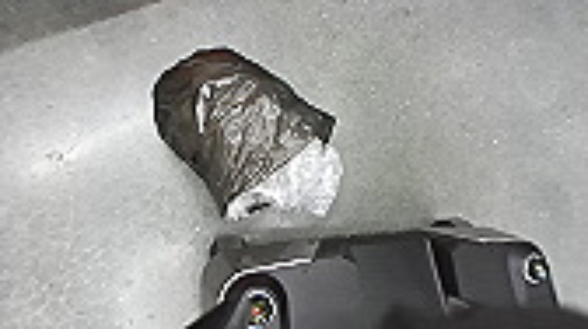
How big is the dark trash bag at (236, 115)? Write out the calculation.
Real size ≈ 25.6 cm
Edges: (189, 57), (277, 165)
Size in the image = √((277 − 189)² + (165 − 57)²) = 139 px
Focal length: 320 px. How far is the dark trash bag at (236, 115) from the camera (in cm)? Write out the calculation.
Distance = focal length × real size / size in the image = 320 × 25.6 / 139 = 58.9 cm
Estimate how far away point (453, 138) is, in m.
0.981
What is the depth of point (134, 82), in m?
0.729
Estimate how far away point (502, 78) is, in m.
1.073
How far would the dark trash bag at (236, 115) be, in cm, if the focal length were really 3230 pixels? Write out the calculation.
Distance = focal length × real size / size in the image = 3230 × 25.6 / 139 = 594.9 cm
